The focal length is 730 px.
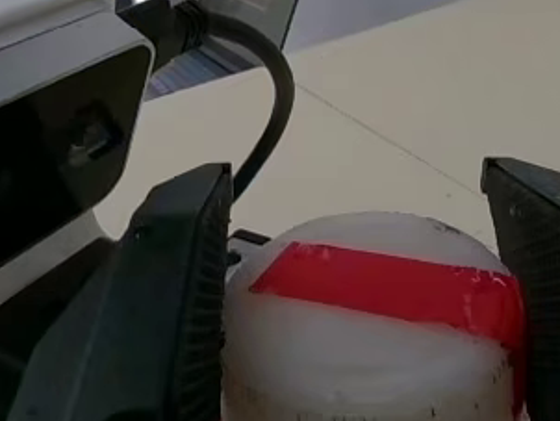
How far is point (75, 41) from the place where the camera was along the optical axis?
0.116 metres

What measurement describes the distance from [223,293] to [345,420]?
0.064 feet

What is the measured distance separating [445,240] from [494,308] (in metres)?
0.012

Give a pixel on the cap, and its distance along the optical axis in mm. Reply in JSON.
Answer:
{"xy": [375, 379], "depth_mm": 79}

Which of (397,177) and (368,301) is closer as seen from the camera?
(368,301)

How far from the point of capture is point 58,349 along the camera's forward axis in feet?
0.218

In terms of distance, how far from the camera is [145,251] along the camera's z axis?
7.5 cm

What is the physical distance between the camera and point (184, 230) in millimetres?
77

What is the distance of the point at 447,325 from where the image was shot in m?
0.082

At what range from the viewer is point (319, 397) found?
0.080 m

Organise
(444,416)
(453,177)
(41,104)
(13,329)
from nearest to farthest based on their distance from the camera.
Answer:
1. (444,416)
2. (41,104)
3. (13,329)
4. (453,177)

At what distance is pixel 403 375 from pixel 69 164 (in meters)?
0.074

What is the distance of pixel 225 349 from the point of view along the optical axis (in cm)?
8.9

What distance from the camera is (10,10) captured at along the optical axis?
0.369ft

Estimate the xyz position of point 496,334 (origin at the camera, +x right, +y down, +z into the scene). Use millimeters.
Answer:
(23, 13, 81)

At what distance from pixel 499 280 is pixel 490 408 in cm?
1.4

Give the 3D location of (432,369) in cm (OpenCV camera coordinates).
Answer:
(1.6, 1.6, 7.9)

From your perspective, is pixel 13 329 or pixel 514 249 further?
pixel 13 329
